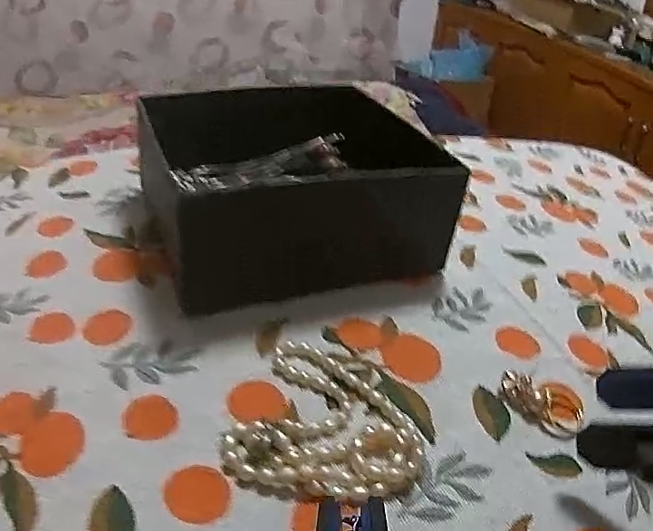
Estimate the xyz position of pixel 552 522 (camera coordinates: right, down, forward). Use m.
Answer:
(0.076, 0.083, 0.160)

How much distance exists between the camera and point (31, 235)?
27.1cm

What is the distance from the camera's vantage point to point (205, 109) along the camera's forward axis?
0.995 ft

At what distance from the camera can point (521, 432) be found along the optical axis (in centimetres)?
19.3

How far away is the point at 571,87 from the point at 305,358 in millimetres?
1740

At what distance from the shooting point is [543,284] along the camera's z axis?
11.07 inches

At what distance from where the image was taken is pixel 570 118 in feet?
5.421

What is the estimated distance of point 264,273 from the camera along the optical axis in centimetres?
22.8

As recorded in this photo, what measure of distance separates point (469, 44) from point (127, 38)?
50.51 inches

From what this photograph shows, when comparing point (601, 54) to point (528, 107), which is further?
point (528, 107)

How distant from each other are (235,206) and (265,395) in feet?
0.229

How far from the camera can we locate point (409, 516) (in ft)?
0.521

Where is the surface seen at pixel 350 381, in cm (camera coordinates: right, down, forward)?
(0.9, 4.3, 20.2)

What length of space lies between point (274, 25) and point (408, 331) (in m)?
2.076

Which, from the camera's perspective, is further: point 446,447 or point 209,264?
point 209,264

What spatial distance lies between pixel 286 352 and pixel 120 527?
3.71 inches

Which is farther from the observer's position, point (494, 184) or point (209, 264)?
point (494, 184)

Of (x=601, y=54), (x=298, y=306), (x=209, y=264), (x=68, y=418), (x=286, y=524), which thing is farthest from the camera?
(x=601, y=54)

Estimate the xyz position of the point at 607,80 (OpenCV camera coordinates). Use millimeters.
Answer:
(838, -608, 1501)

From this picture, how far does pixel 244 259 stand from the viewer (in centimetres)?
22.0

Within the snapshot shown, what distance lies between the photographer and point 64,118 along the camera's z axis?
1.212m

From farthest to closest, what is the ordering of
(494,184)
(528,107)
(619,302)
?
(528,107) → (494,184) → (619,302)

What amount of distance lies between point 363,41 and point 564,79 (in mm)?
864
